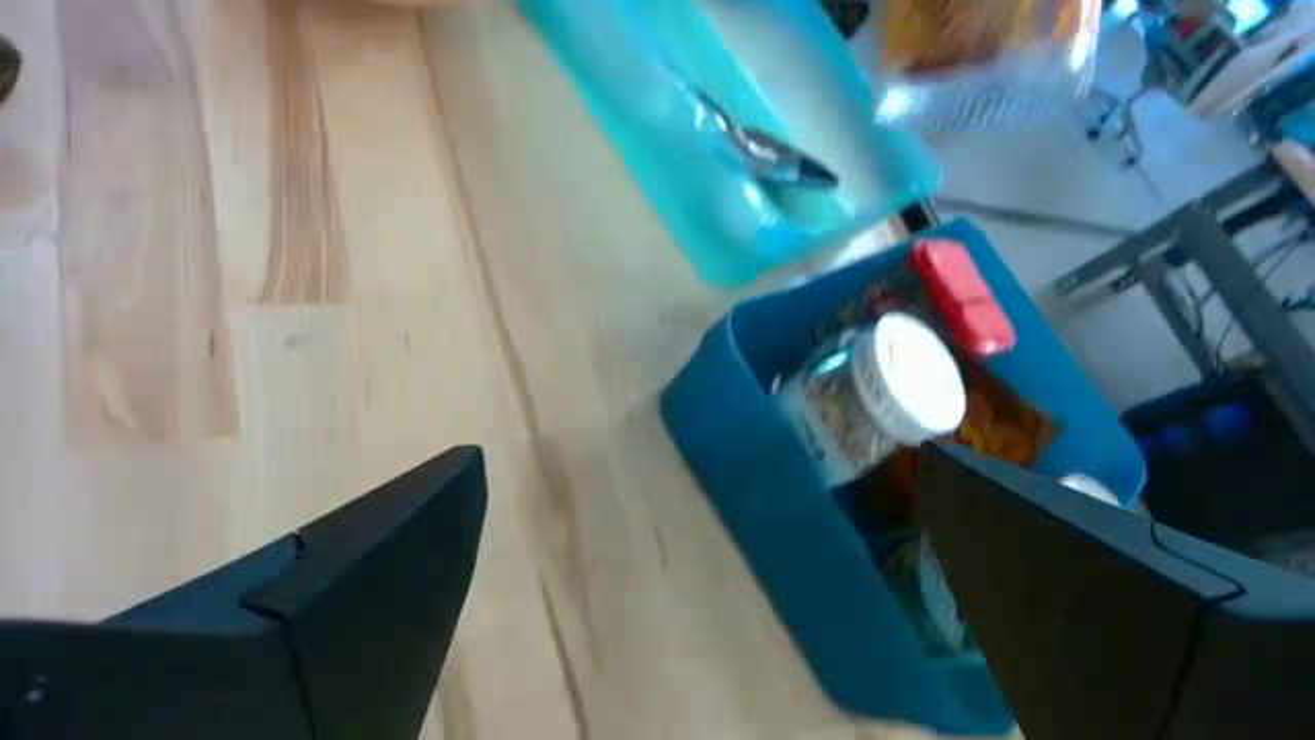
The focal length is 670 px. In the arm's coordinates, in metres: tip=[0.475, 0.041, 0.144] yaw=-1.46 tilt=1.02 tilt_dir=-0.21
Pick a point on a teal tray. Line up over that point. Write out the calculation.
Teal tray: at (637, 48)
Going straight down, the gripper lands at: (482, 647)
Offset right in the picture ≈ 0.027 m
Offset up in the picture ≈ 0.285 m
Picture right, in the arm's axes = (cos(yaw), sin(yaw)) = (cos(-1.46), sin(-1.46)) = (0.111, -0.994)
Picture up, in the arm's axes = (-sin(yaw), cos(yaw)) = (0.994, 0.111)
Move = offset right · picture right + offset up · picture up = 0.027 · (0.111, -0.994) + 0.285 · (0.994, 0.111) = (0.286, 0.005) m
Goal = tip + move = (0.475, 0.041) + (0.286, 0.005) = (0.761, 0.046) m
Length of the move = √(0.286² + 0.005²) = 0.286 m
Lined up before the move (within 0.02 m)? 0.286 ≥ 0.02, so no
